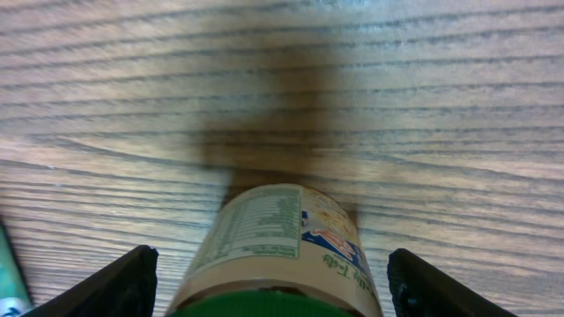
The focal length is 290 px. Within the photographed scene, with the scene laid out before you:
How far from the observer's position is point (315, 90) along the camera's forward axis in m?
0.11

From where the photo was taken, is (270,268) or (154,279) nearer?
(270,268)

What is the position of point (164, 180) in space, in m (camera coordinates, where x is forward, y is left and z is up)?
(0.127, 0.051, -0.011)

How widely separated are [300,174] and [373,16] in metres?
0.07

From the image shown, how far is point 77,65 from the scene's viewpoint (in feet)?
0.37

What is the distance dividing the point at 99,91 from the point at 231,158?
0.06m

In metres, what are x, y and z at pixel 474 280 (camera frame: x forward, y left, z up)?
(0.133, -0.091, -0.058)

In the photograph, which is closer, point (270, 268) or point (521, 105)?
point (270, 268)

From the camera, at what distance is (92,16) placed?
10.6 centimetres

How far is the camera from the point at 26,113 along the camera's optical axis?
121 millimetres

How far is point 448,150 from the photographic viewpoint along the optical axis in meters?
0.11

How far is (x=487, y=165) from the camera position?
0.375ft

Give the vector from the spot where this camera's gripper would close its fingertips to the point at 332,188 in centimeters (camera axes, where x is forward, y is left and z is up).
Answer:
(2.8, -2.3, 2.1)

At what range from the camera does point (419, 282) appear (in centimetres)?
7.6

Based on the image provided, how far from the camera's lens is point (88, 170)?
0.13 metres

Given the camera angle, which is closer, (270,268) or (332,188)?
(270,268)

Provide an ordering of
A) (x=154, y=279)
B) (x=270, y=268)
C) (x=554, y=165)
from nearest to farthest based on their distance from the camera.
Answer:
(x=270, y=268) < (x=154, y=279) < (x=554, y=165)

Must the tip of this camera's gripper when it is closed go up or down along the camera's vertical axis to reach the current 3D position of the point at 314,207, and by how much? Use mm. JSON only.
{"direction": "up", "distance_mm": 18}

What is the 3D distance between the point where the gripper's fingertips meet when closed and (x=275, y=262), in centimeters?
3.3

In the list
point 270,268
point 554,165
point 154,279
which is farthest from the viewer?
point 554,165

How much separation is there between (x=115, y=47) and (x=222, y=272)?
97 mm

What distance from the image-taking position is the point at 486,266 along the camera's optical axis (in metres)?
0.13

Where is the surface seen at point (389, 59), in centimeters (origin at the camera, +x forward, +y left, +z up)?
(10.4, -4.0, 3.6)

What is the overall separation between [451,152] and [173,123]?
0.373 feet

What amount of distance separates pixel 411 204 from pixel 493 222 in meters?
0.04

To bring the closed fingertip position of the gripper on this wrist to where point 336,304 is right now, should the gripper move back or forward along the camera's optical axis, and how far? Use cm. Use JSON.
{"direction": "back", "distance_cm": 3.6}

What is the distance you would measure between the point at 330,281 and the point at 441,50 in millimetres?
89
